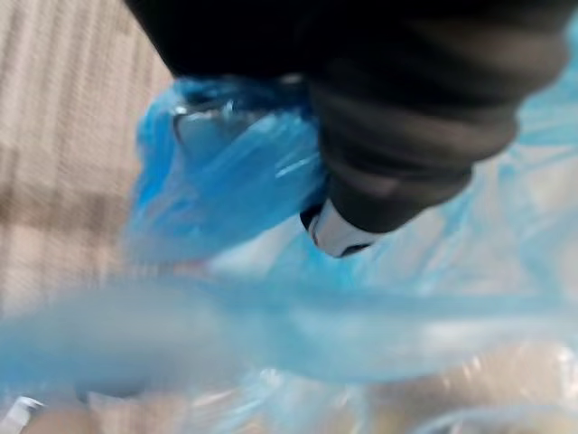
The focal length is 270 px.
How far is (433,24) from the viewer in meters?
0.044

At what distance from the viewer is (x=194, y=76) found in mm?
91

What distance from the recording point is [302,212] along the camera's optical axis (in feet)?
0.353

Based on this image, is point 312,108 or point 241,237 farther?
point 241,237

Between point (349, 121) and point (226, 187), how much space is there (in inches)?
2.20

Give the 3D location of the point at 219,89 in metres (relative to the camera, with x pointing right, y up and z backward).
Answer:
(-0.026, 0.044, -0.090)

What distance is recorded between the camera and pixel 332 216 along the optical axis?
0.282 ft

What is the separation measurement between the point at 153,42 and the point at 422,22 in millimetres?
77

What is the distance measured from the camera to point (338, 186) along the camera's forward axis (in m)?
0.073

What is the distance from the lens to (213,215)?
0.118 m

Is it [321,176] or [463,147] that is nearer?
[463,147]

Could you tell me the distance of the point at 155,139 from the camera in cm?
10.5

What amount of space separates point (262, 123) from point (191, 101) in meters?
0.027

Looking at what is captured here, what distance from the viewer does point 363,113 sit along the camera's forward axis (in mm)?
58

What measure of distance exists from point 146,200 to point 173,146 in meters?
0.053

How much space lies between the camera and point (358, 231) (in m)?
0.086

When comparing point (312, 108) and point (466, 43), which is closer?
point (466, 43)

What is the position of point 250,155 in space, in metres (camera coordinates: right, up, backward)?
(-0.015, 0.022, -0.089)

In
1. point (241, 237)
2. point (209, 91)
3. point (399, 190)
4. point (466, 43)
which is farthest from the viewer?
point (241, 237)

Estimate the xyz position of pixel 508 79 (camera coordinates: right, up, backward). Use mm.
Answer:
(36, 25, -47)

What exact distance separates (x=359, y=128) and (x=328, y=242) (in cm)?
4.8

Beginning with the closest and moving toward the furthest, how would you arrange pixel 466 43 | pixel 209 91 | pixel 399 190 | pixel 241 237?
1. pixel 466 43
2. pixel 399 190
3. pixel 209 91
4. pixel 241 237

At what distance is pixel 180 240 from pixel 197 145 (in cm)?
6.8
